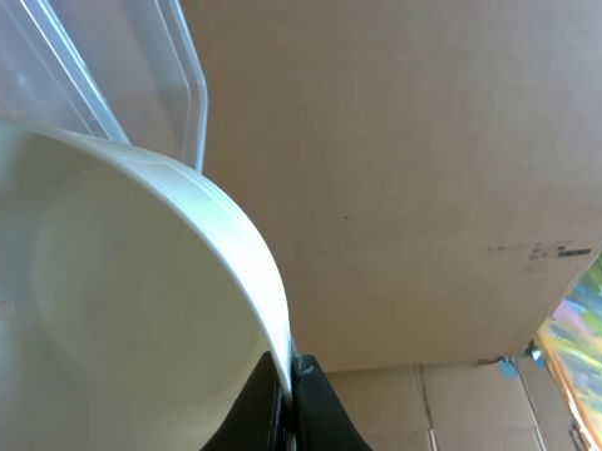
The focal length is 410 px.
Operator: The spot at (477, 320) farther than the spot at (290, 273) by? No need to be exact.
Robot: 8 inches more distance.
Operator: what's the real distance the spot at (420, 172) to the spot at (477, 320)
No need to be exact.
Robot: That's roughly 24 inches.
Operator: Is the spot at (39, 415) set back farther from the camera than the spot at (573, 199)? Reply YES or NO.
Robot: NO.
